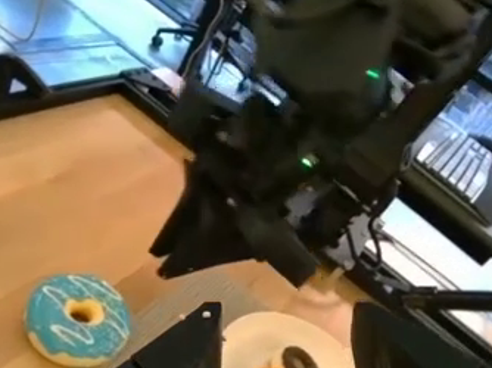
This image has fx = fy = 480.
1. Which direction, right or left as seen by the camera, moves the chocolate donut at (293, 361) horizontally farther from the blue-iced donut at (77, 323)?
right
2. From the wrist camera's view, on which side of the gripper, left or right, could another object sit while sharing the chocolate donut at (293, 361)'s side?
right
